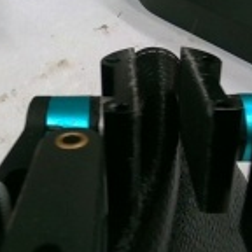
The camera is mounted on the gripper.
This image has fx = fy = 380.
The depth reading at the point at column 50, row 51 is 30.2 centimeters.
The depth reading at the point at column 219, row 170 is 9.0 centimeters.
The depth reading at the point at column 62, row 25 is 32.4 centimeters.
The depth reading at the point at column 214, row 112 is 8.5 centimeters.
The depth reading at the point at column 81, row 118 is 9.1 centimeters.
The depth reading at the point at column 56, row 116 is 9.2 centimeters.
